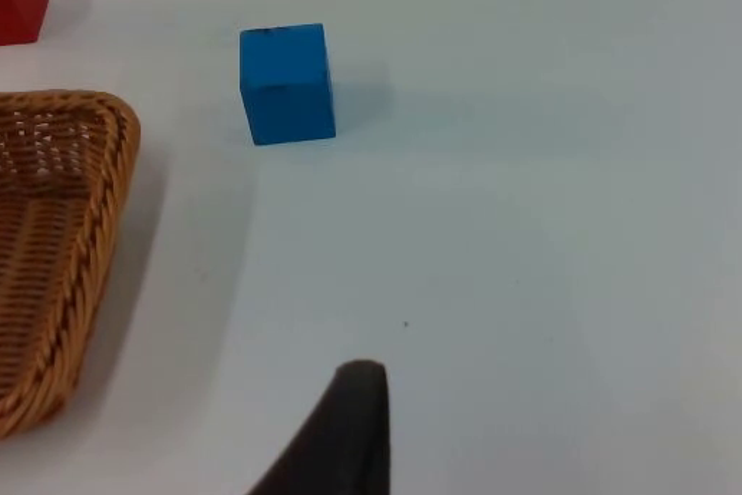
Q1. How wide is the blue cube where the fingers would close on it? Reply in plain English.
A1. About 5.0 cm, judging by the image.

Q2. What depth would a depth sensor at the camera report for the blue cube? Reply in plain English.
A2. Maybe 49.1 cm.

